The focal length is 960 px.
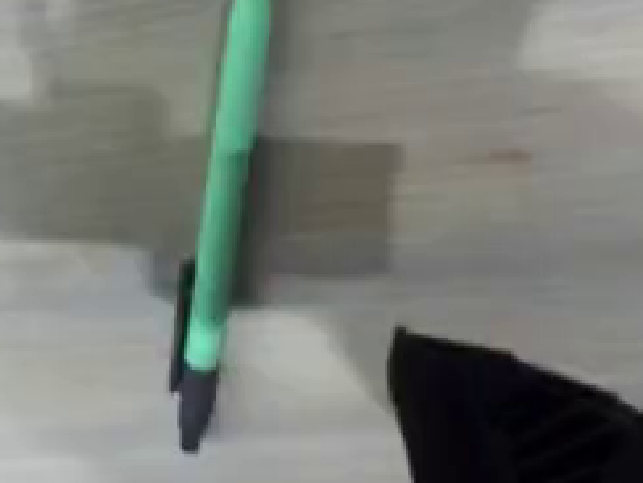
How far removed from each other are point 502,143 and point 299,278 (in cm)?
6.4

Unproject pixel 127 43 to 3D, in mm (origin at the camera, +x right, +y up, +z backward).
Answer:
(-49, 50, -238)

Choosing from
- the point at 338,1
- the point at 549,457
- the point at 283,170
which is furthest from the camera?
the point at 283,170

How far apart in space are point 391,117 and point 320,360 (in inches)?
3.01

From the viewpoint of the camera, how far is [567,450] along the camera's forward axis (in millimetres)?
123

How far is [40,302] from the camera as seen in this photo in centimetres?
27.5

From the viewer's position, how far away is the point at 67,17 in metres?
0.235

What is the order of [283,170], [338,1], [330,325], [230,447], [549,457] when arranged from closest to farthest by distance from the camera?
1. [549,457]
2. [338,1]
3. [283,170]
4. [330,325]
5. [230,447]

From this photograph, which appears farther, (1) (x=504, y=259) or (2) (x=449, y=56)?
(1) (x=504, y=259)

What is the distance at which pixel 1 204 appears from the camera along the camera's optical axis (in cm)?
26.0

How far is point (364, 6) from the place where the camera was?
0.235 metres

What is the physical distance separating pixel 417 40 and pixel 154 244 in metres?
0.088

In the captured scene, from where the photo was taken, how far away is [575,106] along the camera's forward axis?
24.6 cm

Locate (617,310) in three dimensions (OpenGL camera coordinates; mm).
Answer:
(77, -19, -272)

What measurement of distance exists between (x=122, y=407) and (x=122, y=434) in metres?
0.011

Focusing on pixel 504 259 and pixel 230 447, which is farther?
pixel 230 447

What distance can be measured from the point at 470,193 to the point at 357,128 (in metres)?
0.034

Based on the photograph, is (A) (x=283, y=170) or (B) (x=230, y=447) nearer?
(A) (x=283, y=170)

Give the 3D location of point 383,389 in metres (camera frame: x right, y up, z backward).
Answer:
(0.017, -0.043, -0.287)

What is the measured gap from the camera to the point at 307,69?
0.793 feet

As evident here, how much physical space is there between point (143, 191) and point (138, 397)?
0.071m

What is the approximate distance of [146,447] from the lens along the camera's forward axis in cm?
30.0

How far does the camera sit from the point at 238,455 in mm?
301
